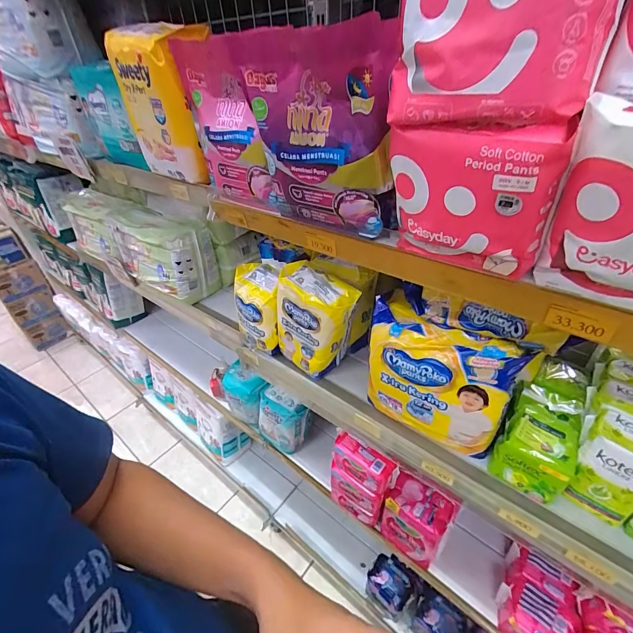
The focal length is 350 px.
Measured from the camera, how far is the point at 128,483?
37.1 cm

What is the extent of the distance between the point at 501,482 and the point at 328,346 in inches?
14.04

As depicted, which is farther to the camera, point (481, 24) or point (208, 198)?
point (208, 198)

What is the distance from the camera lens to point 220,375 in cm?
113.0

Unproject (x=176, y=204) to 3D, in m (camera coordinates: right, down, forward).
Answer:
(-0.410, -0.326, 1.008)

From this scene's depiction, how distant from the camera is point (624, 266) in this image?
0.858ft

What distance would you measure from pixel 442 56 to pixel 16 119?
1489mm

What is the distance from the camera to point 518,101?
23.9 cm

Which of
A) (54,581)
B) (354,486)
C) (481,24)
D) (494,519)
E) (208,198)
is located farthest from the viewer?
(354,486)

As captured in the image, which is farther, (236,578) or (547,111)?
(236,578)

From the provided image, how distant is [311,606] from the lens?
26.8 cm

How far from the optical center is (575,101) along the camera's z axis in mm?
235

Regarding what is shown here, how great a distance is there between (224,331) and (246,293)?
0.17 meters

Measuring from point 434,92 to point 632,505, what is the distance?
563 mm

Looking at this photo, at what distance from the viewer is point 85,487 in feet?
1.03

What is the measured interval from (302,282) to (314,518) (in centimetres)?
102.8

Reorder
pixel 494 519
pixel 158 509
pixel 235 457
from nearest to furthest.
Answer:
pixel 158 509, pixel 494 519, pixel 235 457

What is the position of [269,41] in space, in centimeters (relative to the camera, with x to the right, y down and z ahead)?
(-5.0, -29.1, 36.8)

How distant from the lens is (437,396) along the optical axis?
542 millimetres

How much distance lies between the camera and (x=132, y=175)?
787mm

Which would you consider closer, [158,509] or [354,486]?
[158,509]

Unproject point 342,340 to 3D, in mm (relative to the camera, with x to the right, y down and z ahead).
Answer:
(50, 48, 687)

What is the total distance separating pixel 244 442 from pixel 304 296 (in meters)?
1.04
